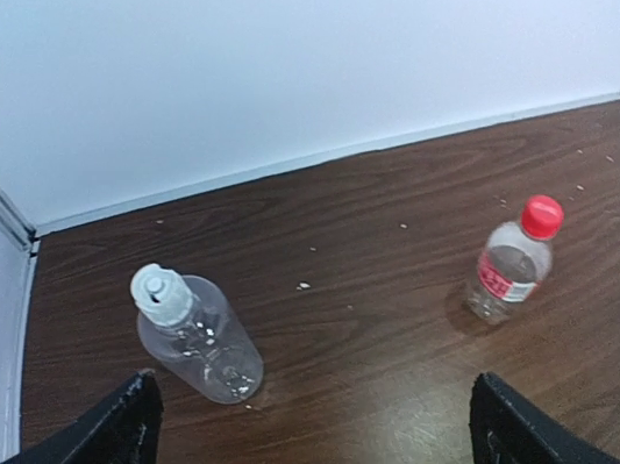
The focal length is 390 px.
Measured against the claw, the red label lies right.
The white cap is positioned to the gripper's left.
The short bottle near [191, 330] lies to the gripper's left.
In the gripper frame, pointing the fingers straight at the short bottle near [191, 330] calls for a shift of 7.9 cm left and 8.7 cm down.
